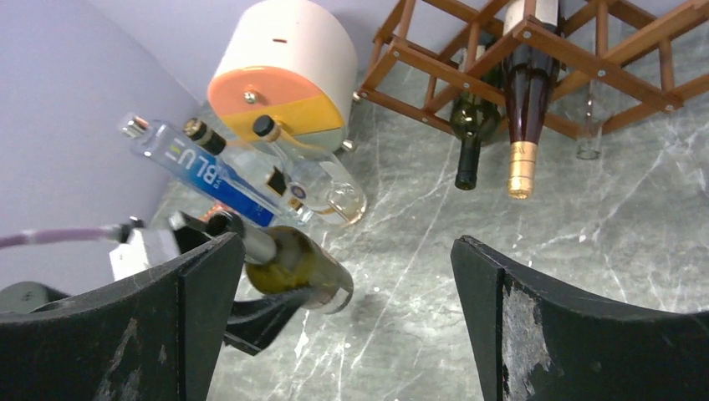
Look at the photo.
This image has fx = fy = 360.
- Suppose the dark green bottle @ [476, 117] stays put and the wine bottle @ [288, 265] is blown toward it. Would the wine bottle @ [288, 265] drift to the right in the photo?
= yes
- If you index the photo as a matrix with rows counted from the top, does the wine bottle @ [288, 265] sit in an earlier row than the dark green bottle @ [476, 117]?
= no
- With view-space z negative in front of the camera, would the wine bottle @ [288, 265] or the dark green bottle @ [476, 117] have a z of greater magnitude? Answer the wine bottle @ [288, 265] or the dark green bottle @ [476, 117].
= the dark green bottle
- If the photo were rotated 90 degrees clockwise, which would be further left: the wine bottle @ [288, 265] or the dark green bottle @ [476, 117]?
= the wine bottle
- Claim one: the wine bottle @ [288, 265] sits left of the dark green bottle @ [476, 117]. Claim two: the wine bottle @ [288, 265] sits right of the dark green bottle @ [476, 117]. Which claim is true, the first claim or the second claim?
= the first claim
